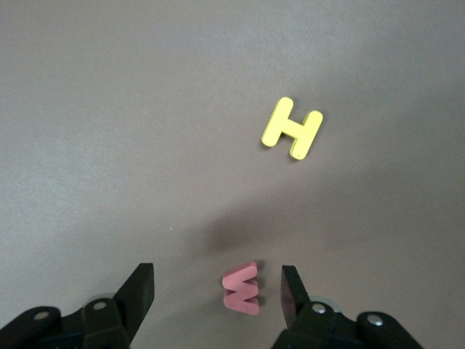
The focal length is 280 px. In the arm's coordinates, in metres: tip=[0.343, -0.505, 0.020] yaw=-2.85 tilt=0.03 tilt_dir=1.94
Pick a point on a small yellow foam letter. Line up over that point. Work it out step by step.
Small yellow foam letter: at (280, 123)
Spot straight below the gripper: (219, 262)
Offset right in the image ≈ 0.040 m
Offset up in the image ≈ 0.094 m
Image right, in the arm's axes = (cos(yaw), sin(yaw)) = (cos(-2.85), sin(-2.85)) = (-0.958, -0.287)
Image up, in the arm's axes = (-sin(yaw), cos(yaw)) = (0.287, -0.958)
Move = offset right × image right + offset up × image up = 0.040 × (-0.958, -0.287) + 0.094 × (0.287, -0.958) = (-0.011, -0.102) m
Target = tip + move = (0.343, -0.505) + (-0.011, -0.102) = (0.332, -0.607) m
Length of the move = √((-0.011)² + (-0.102)²) = 0.103 m
Lined up before moving (within 0.02 m)? 0.103 ≥ 0.02, so no
